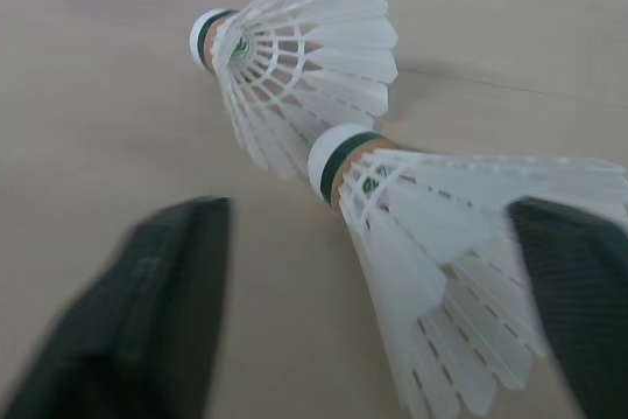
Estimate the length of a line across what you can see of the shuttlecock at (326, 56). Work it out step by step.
Real size: about 6.3 cm
Edge pixels: (227, 109), (389, 23)
Size in the image = sqrt((389 - 227)^2 + (109 - 23)^2) = 183 px
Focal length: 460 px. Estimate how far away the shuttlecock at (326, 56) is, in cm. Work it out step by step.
Distance from the camera = focal length * real size / size in the image = 460 * 6.3 / 183 = 15.8 cm
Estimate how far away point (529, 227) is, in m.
0.091
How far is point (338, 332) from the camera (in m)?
0.109
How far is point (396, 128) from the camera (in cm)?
16.5
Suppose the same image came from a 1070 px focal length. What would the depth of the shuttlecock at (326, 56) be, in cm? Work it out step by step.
Distance from the camera = focal length * real size / size in the image = 1070 * 6.3 / 183 = 36.8 cm
